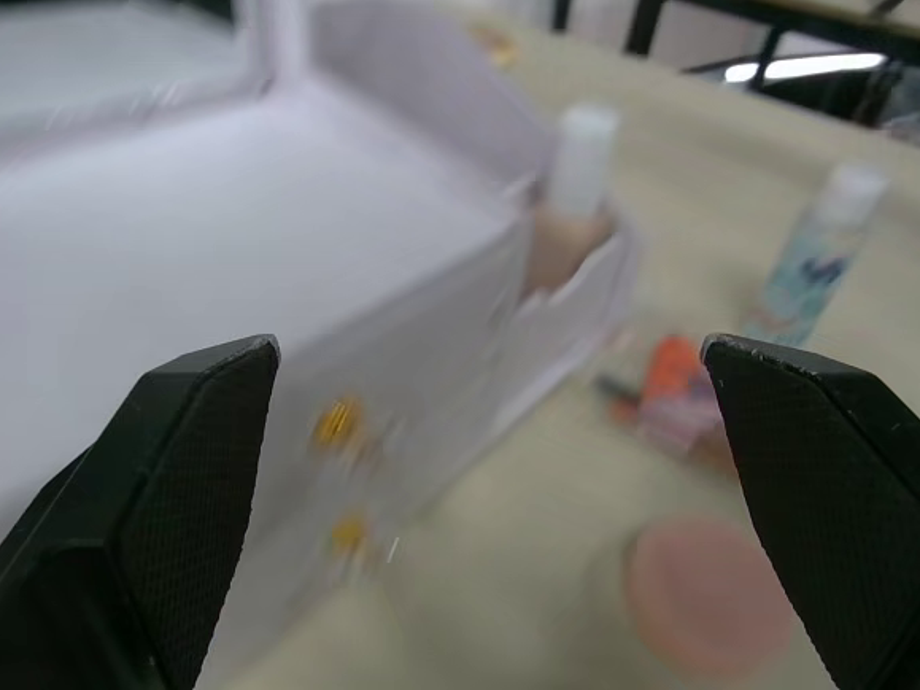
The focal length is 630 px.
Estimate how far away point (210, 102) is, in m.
0.23
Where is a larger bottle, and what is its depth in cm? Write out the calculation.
Pixel: (831, 232)
Edge pixels: (789, 240), (846, 272)
Size in pixels = √((846 - 789)² + (272 - 240)²) = 65 px
Physical size ≈ 2.9 cm
Distance from the camera = focal length × physical size / size in pixels = 630 × 2.9 / 65 = 28.1 cm
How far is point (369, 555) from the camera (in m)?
0.23
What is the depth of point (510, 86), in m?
0.31
